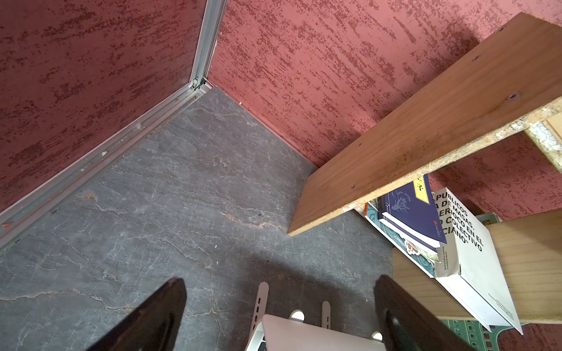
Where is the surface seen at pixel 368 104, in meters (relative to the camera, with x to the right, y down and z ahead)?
(0.229, -0.167, 0.507)

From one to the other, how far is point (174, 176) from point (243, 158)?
173mm

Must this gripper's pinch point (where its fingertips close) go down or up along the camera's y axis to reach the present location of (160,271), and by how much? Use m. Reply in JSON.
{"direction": "down", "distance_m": 0.104}

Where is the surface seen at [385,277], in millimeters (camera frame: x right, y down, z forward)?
(49, 44, 90)

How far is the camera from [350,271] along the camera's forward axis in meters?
0.54

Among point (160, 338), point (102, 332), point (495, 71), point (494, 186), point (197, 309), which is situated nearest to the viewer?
point (160, 338)

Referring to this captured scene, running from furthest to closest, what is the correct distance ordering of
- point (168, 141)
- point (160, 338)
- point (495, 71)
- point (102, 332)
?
point (168, 141)
point (102, 332)
point (495, 71)
point (160, 338)

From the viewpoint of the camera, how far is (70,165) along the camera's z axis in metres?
0.37

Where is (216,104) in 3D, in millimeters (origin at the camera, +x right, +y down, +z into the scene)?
(-179, -185, 562)

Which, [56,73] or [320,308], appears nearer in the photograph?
[56,73]

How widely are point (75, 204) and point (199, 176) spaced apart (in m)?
0.20

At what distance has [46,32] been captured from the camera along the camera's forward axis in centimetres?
21.9

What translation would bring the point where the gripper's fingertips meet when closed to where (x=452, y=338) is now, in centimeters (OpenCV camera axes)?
(5.2, -0.4, -3.6)

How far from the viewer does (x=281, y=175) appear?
57.2 centimetres

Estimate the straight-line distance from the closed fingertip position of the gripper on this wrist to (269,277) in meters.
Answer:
0.36

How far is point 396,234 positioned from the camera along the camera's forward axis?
0.34 m

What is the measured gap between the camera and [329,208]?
393 millimetres

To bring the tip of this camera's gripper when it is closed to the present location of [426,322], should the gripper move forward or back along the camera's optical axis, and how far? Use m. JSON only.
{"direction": "back", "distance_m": 0.030}

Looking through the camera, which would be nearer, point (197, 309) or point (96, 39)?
point (96, 39)

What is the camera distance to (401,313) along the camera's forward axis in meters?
0.07

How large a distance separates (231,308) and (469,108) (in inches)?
18.25

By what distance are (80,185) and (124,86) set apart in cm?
18.4

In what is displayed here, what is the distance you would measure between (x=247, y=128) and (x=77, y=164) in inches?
14.69

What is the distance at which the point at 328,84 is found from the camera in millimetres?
508

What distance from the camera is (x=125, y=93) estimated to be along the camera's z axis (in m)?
0.39

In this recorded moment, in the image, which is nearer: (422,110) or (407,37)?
(422,110)

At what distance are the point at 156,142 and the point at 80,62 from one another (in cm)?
17.2
